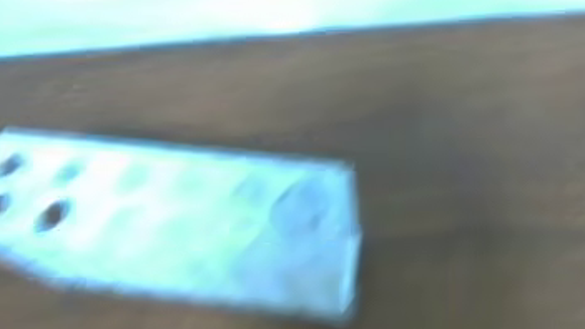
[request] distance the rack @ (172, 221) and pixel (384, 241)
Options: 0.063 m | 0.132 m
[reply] 0.132 m
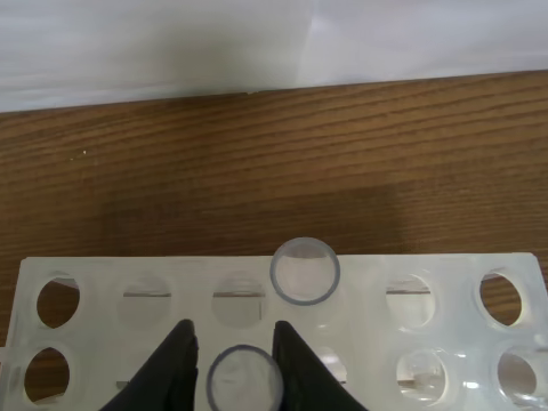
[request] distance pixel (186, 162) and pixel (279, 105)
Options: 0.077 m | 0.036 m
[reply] 0.077 m
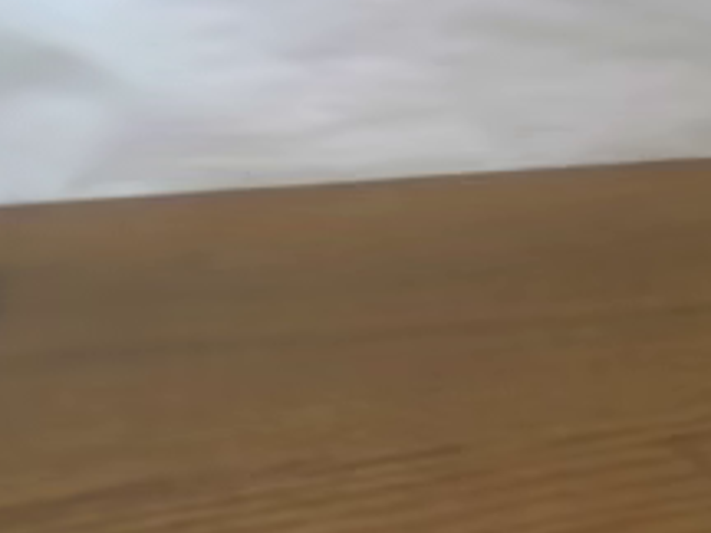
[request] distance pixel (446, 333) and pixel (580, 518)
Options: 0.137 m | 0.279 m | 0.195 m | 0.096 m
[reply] 0.137 m
